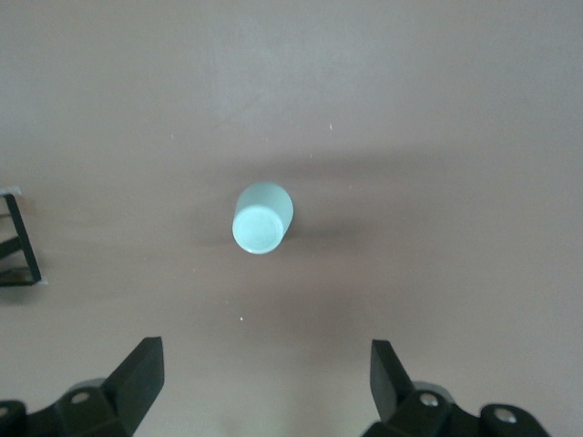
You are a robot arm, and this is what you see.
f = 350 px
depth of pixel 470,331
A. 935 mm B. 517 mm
B
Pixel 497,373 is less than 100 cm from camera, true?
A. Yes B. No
A
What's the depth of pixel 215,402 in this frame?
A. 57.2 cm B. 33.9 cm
A
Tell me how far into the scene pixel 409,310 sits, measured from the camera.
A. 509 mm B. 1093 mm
A
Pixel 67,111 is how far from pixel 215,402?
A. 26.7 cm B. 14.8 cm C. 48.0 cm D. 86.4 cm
C
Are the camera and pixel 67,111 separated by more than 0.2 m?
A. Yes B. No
A
